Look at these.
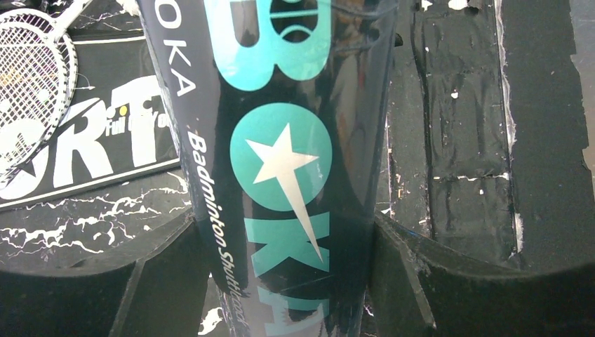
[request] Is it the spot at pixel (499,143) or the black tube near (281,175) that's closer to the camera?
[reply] the black tube near (281,175)
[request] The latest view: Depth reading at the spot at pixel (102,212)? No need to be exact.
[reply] 35 centimeters
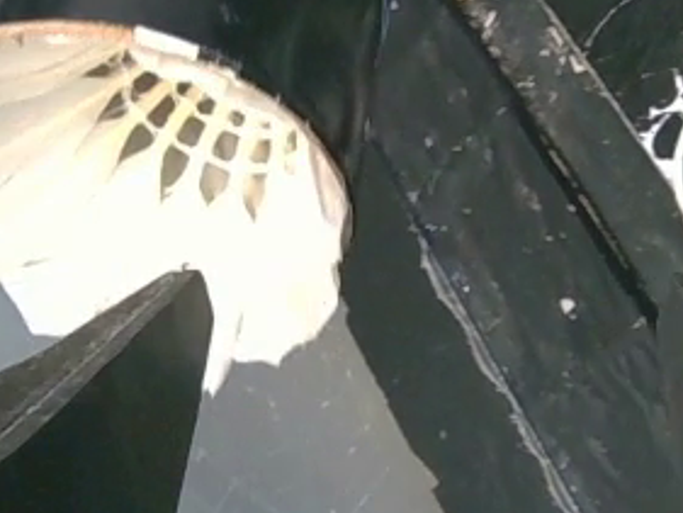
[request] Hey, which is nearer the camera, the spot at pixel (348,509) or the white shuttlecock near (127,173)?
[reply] the white shuttlecock near (127,173)
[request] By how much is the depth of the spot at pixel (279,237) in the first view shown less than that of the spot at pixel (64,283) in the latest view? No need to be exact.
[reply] 8 centimeters
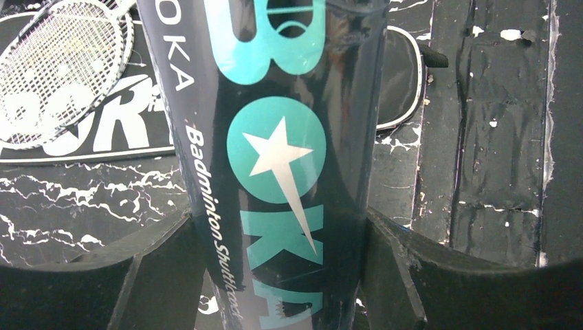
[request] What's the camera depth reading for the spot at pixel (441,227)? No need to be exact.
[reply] 27 centimeters
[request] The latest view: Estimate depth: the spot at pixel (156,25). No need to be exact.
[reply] 7 centimeters
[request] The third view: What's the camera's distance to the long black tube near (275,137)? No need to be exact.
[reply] 7 centimeters
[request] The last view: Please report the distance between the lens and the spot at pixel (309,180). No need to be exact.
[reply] 8 centimeters
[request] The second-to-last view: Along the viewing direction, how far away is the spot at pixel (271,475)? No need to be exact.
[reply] 50 centimeters
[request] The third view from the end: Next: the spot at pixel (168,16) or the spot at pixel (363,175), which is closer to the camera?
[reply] the spot at pixel (168,16)
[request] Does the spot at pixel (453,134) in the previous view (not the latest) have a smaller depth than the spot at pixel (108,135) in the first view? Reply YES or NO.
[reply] NO
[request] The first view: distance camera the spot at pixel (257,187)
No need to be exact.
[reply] 8 centimeters
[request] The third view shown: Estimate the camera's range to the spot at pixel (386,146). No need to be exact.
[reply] 29 centimeters
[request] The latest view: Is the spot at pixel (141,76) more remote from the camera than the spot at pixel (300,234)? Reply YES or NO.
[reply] YES
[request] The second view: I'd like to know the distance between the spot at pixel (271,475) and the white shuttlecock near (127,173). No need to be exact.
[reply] 35 centimeters
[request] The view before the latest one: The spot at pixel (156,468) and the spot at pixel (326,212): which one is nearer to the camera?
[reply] the spot at pixel (156,468)
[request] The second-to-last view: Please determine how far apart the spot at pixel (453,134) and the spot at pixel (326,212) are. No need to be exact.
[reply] 27 centimeters
